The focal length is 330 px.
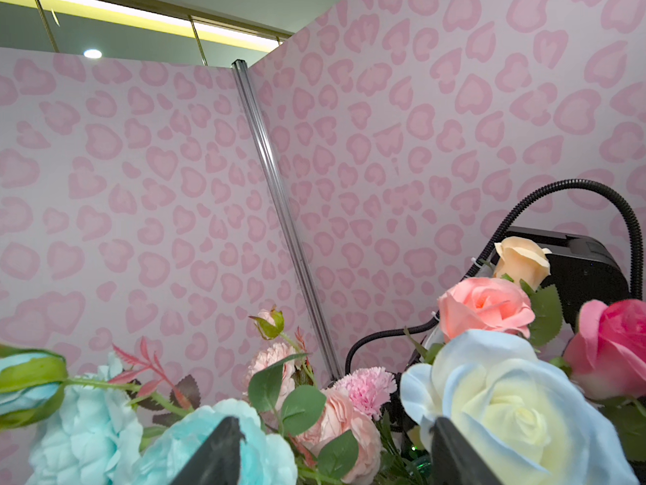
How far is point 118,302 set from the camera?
66.5 cm

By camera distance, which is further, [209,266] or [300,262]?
[300,262]

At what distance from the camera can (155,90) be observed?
0.79 meters

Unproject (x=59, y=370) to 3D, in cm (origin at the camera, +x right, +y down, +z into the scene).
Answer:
(-11.0, 5.0, 14.2)

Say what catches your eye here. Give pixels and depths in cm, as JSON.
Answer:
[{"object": "blue bloom", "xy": [261, 462], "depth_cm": 15.0}]

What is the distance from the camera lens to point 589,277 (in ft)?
1.04

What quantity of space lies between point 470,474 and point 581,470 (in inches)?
3.81

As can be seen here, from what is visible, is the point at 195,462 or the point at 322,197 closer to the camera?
the point at 195,462

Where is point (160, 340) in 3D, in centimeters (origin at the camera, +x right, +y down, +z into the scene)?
(-34.5, 19.5, 71.0)

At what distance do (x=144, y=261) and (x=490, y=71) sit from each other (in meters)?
0.79

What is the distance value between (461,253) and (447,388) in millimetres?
668

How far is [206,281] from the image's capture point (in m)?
0.81

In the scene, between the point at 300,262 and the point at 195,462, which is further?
the point at 300,262

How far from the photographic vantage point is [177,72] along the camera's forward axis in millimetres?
834

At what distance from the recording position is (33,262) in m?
0.58

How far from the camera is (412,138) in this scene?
2.476ft

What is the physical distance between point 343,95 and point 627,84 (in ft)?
1.80

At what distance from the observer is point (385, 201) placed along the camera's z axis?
0.84 m
